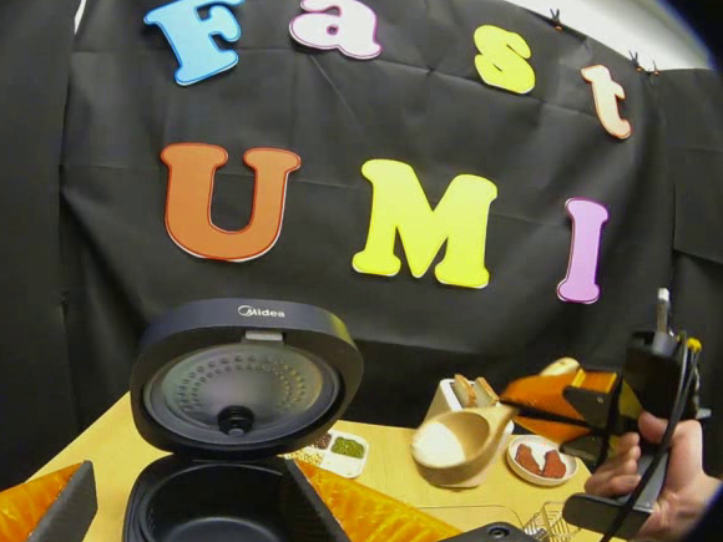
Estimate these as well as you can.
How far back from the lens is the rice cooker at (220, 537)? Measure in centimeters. 34.0 cm
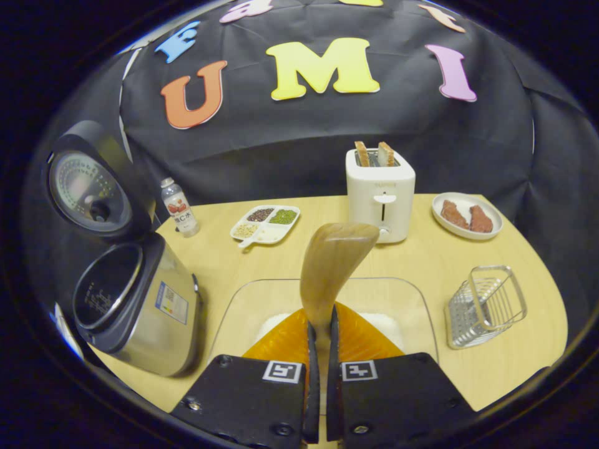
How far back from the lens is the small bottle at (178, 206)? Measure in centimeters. 47.0 cm
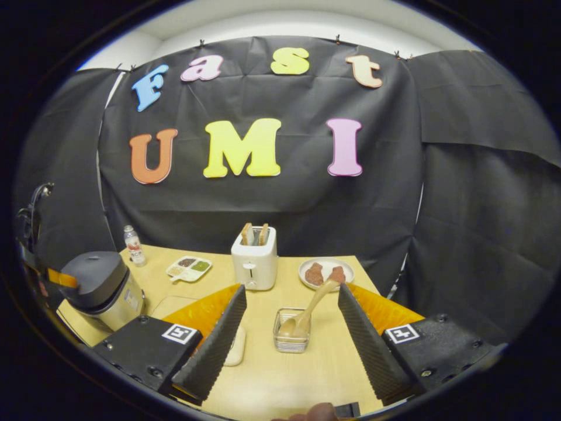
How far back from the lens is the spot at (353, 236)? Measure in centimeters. 88.8 cm
